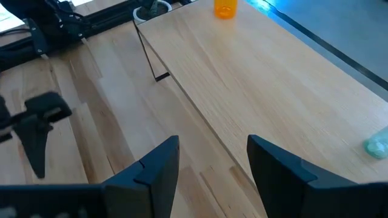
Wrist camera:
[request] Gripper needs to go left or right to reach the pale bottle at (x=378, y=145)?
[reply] Right.
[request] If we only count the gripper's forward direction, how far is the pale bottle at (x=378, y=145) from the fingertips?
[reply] 7.5 cm.
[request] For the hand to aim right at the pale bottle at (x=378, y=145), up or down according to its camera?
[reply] Down.
